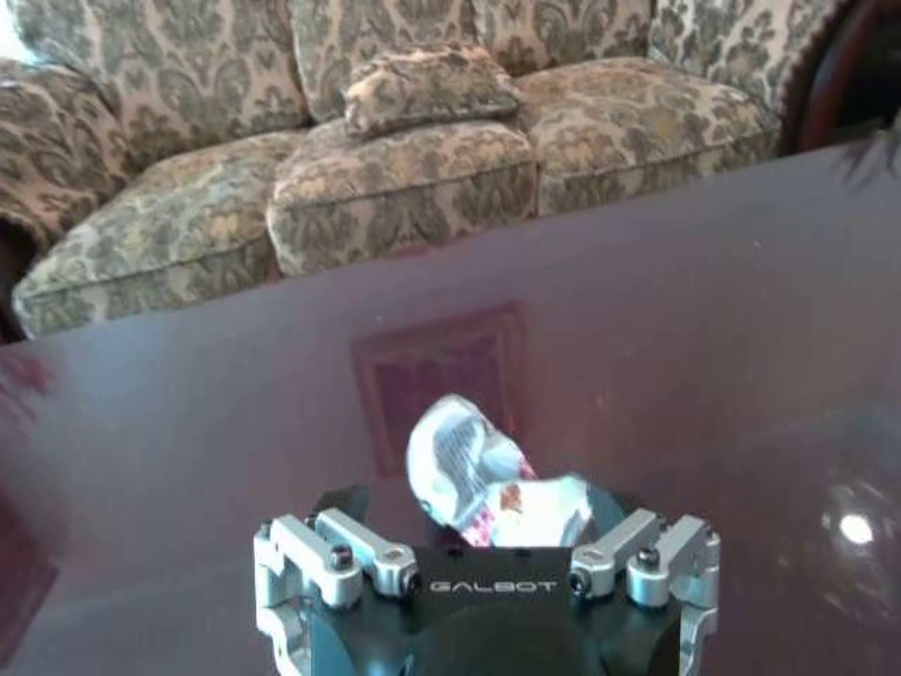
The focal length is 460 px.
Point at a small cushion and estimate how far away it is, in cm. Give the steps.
Location: (452, 80)
Opposite edges: (345, 99), (507, 74)
Span in pixels = √((507 - 345)² + (99 - 74)²) = 164 px
Physical span ≈ 38.2 cm
Depth = focal length × physical span / span in pixels = 460 × 38.2 / 164 = 107.1 cm
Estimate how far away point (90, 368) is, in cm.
52.7
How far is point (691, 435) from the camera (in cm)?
33.9
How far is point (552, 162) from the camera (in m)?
0.955
